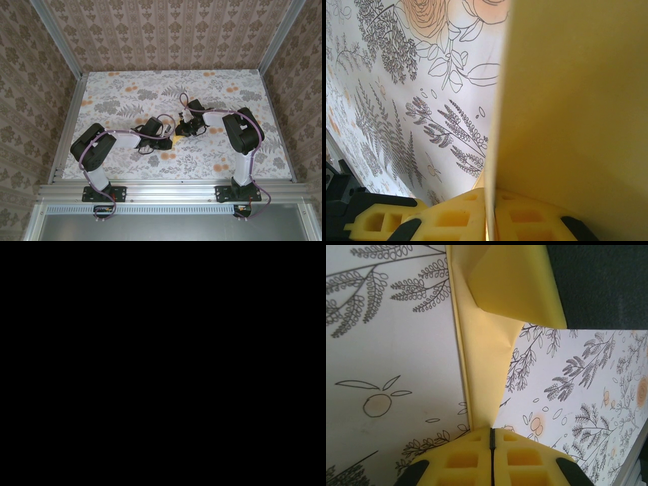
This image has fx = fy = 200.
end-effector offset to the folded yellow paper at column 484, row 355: 0 cm to the left, 4 cm up, 1 cm forward
